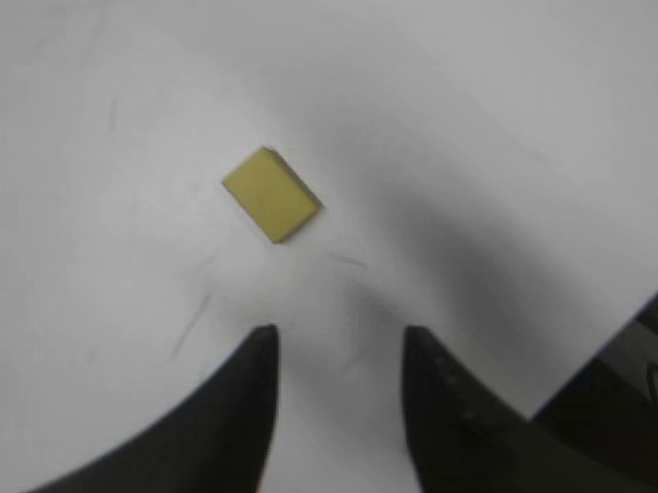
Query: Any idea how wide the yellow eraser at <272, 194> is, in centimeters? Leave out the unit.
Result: 3
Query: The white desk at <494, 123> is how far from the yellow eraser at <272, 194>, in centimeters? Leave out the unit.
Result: 9
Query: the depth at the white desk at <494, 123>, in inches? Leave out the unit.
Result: 8
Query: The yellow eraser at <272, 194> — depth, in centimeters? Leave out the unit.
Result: 19
